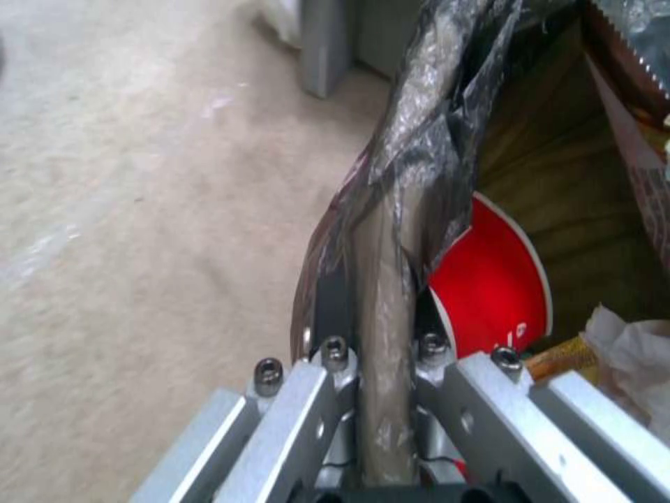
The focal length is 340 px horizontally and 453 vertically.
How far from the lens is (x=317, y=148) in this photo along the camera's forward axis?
2.016 feet

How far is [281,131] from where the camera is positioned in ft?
2.05

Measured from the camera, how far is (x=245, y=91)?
0.66 meters

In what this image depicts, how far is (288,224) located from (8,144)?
17.43 inches

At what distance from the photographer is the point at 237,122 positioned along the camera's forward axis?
2.032ft

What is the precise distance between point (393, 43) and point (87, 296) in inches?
24.79

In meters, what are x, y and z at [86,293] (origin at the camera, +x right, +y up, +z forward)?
(-0.317, -0.037, 0.429)

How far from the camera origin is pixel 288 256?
49.9cm

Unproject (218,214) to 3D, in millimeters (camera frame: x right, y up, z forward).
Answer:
(-177, 45, 517)

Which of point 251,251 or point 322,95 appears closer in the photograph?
point 251,251

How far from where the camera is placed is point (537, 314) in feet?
0.77

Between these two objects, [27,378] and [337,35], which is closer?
[27,378]

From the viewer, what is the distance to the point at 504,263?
0.24 metres

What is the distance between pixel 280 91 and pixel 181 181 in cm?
25.1

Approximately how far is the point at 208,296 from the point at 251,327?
0.225 feet

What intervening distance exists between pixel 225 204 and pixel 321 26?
0.964ft

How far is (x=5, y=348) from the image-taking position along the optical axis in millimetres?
380

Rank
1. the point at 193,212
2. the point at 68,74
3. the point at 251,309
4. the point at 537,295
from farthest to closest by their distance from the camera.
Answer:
1. the point at 68,74
2. the point at 193,212
3. the point at 251,309
4. the point at 537,295

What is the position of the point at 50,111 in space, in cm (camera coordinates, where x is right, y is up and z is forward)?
(-47.8, 18.1, 56.3)

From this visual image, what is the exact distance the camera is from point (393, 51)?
70.5cm

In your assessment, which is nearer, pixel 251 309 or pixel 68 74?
pixel 251 309

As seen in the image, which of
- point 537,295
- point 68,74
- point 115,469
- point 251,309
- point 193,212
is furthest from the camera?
point 68,74

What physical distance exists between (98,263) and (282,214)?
0.26 m
